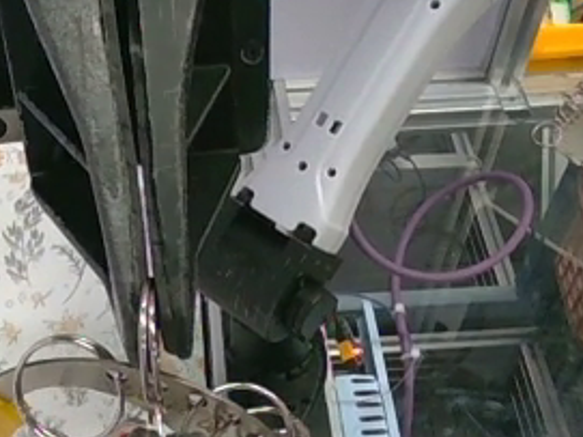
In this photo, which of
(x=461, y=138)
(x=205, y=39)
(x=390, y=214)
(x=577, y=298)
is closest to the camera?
(x=205, y=39)

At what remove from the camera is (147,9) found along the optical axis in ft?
0.52

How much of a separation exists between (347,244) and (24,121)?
53.3 cm

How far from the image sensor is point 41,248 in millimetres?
694

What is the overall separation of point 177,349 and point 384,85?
38.8 centimetres

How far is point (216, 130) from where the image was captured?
206 mm

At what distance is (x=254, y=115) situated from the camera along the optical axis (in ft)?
0.70

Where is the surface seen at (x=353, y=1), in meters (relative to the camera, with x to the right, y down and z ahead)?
(0.054, -0.196, 0.820)

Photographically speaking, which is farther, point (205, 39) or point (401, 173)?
point (401, 173)

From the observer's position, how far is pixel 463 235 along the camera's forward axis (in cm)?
73.6

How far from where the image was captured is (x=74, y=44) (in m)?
0.15

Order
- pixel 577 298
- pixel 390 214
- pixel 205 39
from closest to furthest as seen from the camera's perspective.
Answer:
pixel 205 39, pixel 577 298, pixel 390 214

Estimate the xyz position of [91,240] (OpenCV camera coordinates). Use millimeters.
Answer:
(-44, 5, 180)

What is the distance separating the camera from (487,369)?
641mm

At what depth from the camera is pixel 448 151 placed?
2.641 ft

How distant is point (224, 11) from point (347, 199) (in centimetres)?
33.5

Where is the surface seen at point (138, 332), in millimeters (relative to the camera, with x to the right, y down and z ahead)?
(-26, 20, 142)

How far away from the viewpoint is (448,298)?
2.246 feet

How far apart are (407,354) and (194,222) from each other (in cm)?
48.1

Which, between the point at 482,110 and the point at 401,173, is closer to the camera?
the point at 401,173

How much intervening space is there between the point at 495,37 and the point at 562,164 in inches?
5.39

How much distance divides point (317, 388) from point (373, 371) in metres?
0.05
